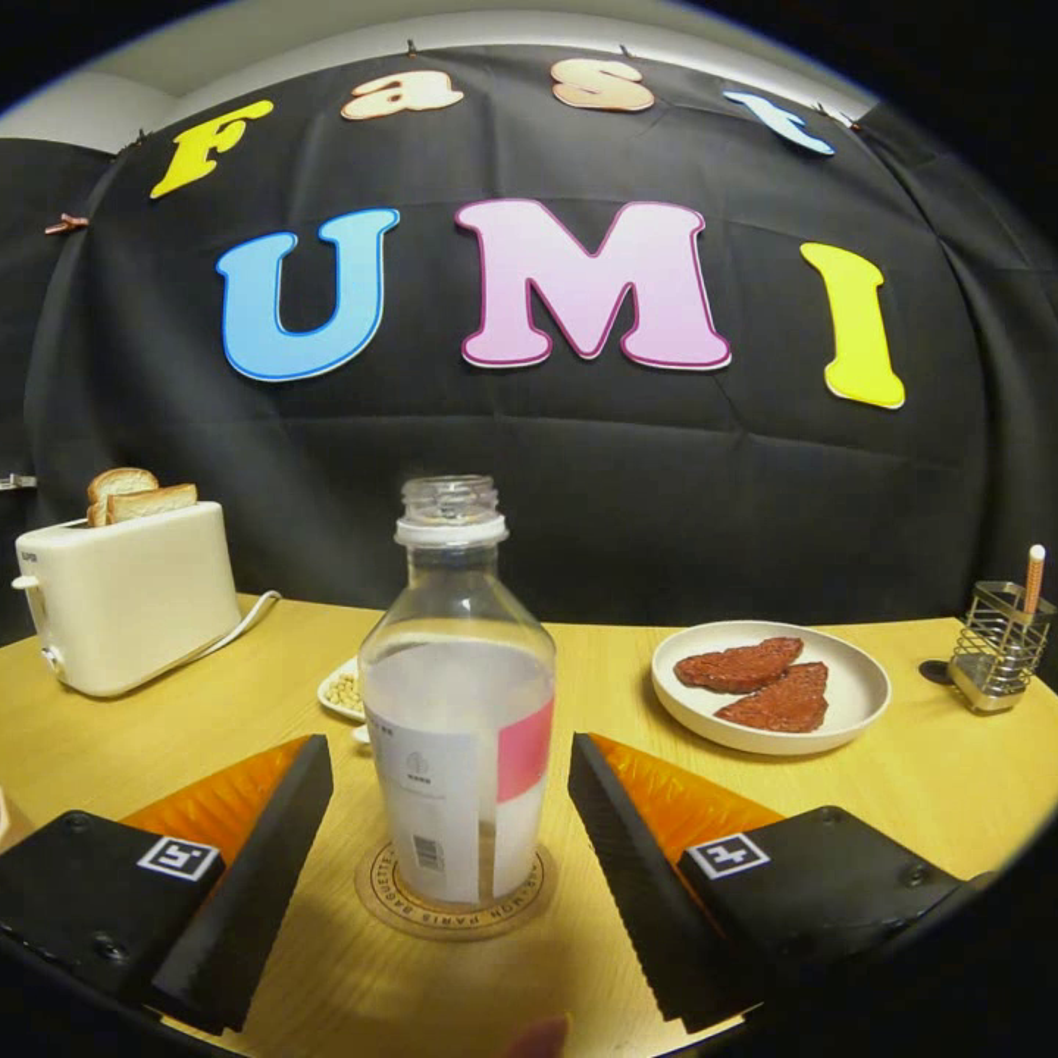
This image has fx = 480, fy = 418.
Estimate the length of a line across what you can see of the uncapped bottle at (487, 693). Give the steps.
True size: about 5.1 cm
Opposite edges: (362, 693), (556, 693)
Size in the image = 556 - 362 = 194 px
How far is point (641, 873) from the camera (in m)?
0.071
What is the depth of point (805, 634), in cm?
32.1
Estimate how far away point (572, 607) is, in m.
0.602
